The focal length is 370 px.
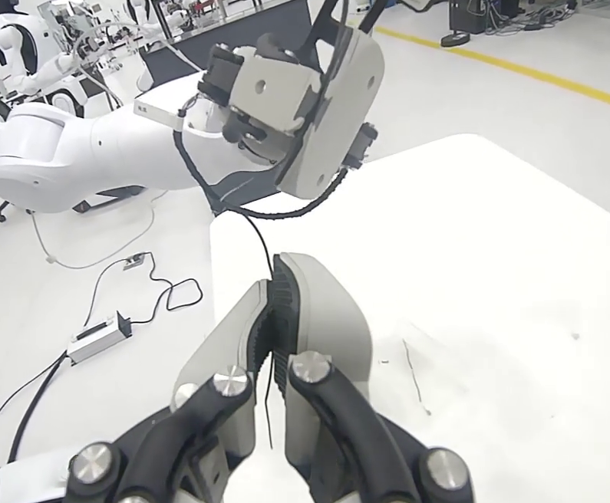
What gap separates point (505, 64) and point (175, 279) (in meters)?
2.974

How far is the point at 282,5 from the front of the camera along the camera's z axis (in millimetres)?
1639

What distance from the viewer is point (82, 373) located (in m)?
1.383

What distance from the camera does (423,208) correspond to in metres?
0.656

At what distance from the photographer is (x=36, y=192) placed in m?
0.317

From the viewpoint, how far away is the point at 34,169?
30.2 cm

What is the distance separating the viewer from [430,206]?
656 millimetres

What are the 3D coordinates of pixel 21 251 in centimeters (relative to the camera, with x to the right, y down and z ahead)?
(-206.6, -2.3, 240.5)

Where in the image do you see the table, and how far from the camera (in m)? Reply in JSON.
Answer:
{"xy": [528, 272], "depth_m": 0.502}

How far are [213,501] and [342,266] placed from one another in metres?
0.520

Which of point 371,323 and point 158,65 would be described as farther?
point 158,65

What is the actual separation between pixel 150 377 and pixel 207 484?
1422mm

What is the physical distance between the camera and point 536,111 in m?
2.354

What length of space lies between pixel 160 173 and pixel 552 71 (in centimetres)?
325.5

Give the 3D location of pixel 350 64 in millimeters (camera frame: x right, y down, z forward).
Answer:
(15, -63, 128)

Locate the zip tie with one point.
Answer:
(264, 244)

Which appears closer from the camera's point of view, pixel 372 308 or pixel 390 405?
pixel 390 405

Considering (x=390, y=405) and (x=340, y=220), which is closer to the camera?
(x=390, y=405)

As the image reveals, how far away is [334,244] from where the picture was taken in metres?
0.635
